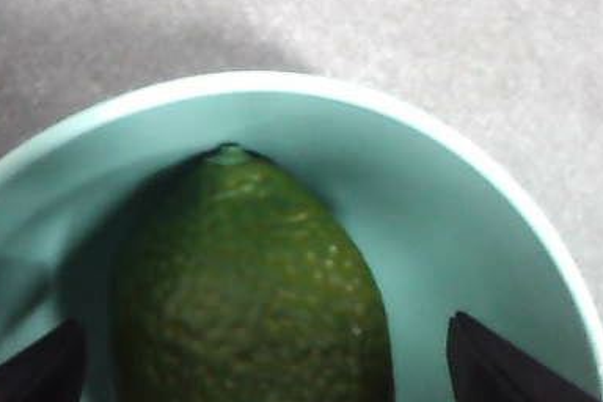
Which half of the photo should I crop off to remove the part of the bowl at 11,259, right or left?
left
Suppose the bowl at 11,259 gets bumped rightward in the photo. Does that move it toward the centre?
yes
